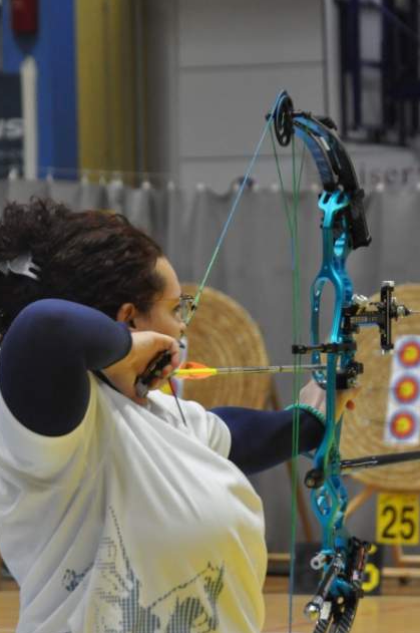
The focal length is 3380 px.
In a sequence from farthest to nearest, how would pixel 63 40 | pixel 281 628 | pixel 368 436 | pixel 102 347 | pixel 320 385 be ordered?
1. pixel 63 40
2. pixel 368 436
3. pixel 281 628
4. pixel 320 385
5. pixel 102 347

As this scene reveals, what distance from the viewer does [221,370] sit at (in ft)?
11.0

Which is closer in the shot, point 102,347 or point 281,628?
point 102,347

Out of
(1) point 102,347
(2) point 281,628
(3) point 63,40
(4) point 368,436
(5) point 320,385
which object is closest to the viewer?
(1) point 102,347

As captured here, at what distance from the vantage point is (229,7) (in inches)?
707

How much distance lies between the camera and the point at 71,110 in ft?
52.8

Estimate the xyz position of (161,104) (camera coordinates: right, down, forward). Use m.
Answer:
(-0.26, -1.12, 17.99)

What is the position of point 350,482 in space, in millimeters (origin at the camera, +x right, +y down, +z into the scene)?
(475, 560, 11433)

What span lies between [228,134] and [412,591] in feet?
25.0

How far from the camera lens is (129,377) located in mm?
2811

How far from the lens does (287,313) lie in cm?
1146

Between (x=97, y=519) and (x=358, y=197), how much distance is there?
4.38 ft

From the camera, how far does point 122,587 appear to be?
270 cm

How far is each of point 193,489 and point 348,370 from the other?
35.2 inches

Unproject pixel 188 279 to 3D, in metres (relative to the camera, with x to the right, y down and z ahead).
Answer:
(-0.07, -0.13, 11.72)

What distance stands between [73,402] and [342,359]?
1.12m

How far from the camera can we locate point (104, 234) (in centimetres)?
283

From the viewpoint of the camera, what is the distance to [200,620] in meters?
2.73

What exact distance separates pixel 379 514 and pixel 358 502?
0.11 m

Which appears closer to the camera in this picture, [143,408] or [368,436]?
[143,408]

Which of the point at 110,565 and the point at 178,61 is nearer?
the point at 110,565

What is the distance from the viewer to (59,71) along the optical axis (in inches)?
626

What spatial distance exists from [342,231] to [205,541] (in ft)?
4.42
